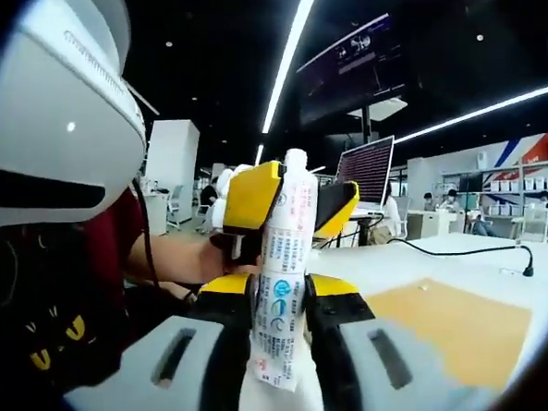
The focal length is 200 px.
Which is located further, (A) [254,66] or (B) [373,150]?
(A) [254,66]

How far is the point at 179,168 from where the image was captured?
3642mm

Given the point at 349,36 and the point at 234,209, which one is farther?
the point at 349,36

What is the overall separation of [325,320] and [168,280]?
0.261 metres

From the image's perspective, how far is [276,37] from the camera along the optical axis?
6.091 feet

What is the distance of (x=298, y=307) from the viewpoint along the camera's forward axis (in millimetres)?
97

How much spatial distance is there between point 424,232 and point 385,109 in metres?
2.266

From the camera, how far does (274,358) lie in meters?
0.092

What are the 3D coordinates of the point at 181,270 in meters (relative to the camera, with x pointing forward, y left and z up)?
(0.243, 0.129, -0.093)

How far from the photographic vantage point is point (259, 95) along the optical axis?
10.756 feet

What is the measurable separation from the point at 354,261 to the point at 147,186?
3.593m

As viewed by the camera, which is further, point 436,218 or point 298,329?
point 436,218

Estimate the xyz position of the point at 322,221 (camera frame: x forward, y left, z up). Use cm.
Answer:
(10.3, -2.6, -0.9)

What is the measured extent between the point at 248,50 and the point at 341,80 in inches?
91.61

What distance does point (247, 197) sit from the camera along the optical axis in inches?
3.83

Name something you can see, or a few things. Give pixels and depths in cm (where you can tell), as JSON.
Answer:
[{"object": "monitor", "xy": [370, 170], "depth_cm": 61.3}, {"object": "gooseneck microphone", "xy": [528, 271]}, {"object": "white toothpaste tube", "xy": [282, 290], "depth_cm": 9.6}, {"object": "white headset", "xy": [55, 124]}, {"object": "yellow small board", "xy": [462, 327]}, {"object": "table", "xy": [416, 262], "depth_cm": 38.7}]

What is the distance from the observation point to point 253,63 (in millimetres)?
2406

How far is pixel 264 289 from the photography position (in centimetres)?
9.8
